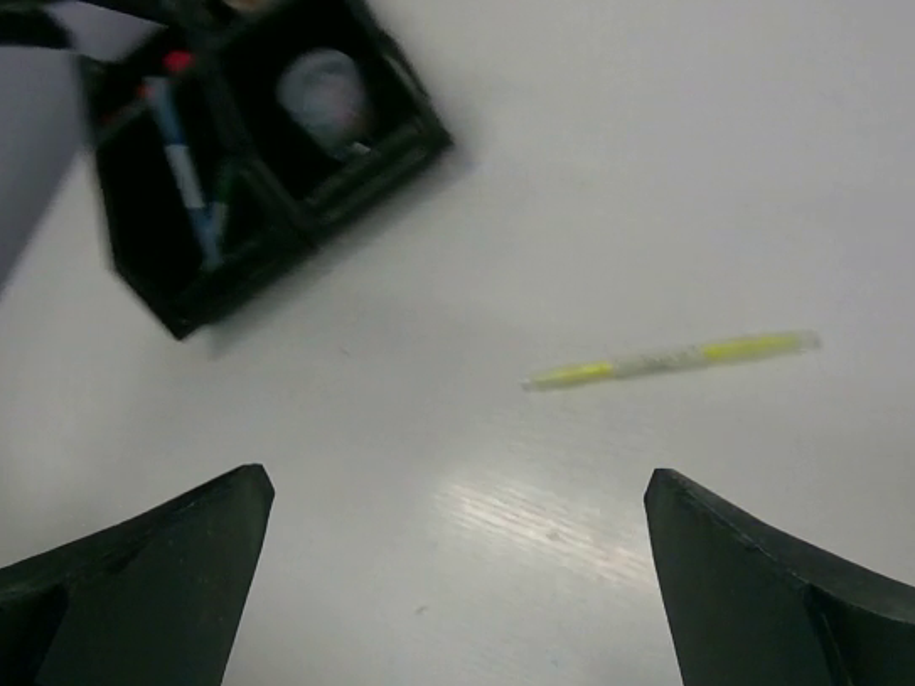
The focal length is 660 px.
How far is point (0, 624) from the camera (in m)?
0.069
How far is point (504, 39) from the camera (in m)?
0.487
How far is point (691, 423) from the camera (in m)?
0.333
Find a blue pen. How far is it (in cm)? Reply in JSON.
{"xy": [159, 96], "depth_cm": 49.9}
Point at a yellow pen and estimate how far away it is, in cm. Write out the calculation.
Pixel: (755, 346)
Opposite edges: (525, 385), (817, 336)
Size in the image = √((817 - 525)² + (385 - 336)²) = 296 px
True size ≈ 15.2 cm
Depth = focal length × true size / size in the image = 660 × 15.2 / 296 = 33.9 cm
